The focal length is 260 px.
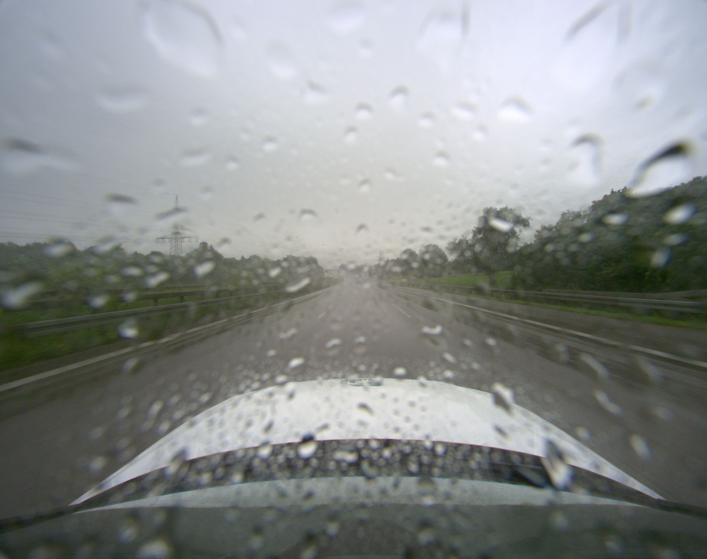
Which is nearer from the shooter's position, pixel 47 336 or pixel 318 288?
pixel 47 336

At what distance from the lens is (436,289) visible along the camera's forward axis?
109 feet

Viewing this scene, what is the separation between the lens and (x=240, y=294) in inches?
607

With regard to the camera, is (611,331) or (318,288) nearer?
(611,331)

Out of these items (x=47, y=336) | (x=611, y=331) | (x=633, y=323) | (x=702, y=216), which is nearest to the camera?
(x=47, y=336)

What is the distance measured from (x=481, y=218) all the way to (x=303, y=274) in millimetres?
37953

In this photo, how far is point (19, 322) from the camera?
5294 mm

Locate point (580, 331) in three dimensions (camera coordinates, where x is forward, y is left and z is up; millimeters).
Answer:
(7320, -6147, -1467)

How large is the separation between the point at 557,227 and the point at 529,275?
143 inches

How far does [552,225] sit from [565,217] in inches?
2836

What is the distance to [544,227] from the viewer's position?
18166 mm

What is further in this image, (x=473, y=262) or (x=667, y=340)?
(x=473, y=262)

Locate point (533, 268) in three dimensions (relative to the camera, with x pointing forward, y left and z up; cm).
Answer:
(1867, -1232, 63)

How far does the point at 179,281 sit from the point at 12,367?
7822 mm

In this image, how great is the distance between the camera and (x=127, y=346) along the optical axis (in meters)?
6.94

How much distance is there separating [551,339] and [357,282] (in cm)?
5794

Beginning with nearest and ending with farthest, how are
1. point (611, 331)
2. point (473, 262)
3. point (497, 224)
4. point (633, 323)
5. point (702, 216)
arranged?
point (611, 331) → point (633, 323) → point (702, 216) → point (497, 224) → point (473, 262)

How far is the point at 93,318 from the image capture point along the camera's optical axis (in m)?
6.49

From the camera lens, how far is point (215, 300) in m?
12.0

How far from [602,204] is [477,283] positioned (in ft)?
162

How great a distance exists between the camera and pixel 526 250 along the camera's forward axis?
66.2 ft

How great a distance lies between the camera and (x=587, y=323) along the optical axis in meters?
8.66

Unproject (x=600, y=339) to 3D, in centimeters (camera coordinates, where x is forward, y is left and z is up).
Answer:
(646, -590, -148)
